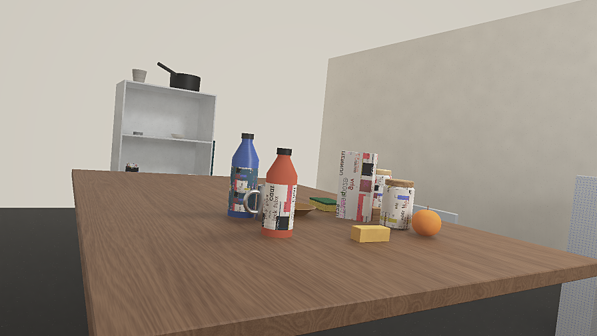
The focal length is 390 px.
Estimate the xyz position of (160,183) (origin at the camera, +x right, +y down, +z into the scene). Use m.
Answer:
(-0.506, 0.058, 1.421)

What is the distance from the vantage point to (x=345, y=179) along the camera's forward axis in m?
1.039

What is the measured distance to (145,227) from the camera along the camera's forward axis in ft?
2.400

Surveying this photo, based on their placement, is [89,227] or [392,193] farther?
[392,193]

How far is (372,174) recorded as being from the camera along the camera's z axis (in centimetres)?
101.0

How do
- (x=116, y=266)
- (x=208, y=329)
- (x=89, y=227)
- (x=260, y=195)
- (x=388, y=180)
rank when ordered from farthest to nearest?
(x=388, y=180) > (x=260, y=195) > (x=89, y=227) > (x=116, y=266) > (x=208, y=329)

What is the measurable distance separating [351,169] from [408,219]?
0.197m

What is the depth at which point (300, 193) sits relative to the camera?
1528 millimetres

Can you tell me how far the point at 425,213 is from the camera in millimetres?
892

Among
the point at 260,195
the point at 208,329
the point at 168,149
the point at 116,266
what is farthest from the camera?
the point at 168,149

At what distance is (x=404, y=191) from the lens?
0.939m

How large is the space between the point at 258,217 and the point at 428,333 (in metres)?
1.718

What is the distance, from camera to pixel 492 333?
7.397ft

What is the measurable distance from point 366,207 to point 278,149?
36.1 cm

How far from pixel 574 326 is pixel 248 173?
2300mm

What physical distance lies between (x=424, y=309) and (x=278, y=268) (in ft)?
0.690

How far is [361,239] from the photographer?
77.7cm

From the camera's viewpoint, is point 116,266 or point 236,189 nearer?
point 116,266

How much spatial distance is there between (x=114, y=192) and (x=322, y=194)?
780mm

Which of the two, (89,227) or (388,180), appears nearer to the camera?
(89,227)

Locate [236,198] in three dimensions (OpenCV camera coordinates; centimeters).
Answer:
(-14.6, 7.2, 91.2)

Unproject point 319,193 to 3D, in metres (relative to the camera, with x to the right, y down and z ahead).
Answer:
(0.086, 0.106, 1.591)

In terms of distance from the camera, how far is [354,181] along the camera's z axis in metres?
1.029
